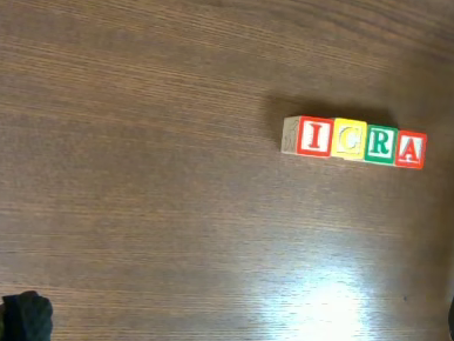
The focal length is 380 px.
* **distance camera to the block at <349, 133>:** 11.9 in.
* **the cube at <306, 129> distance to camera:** 11.5 in.
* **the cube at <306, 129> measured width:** 1.5 in.
